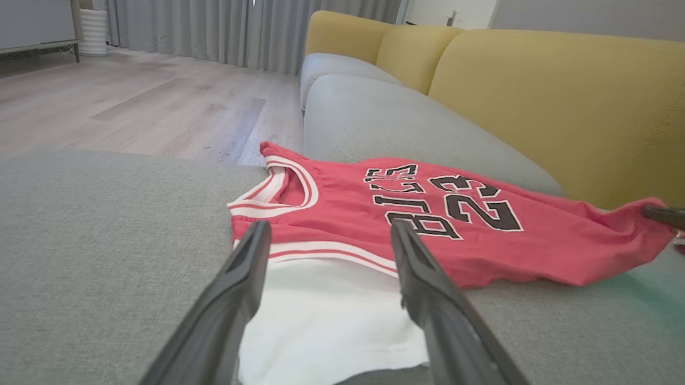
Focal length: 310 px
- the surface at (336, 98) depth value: 100.6 cm
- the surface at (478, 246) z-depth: 28.6 cm
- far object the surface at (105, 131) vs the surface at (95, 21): the surface at (95, 21)
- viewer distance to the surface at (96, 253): 20.6 cm
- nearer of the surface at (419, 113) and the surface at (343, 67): the surface at (419, 113)
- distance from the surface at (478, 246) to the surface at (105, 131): 150.9 cm
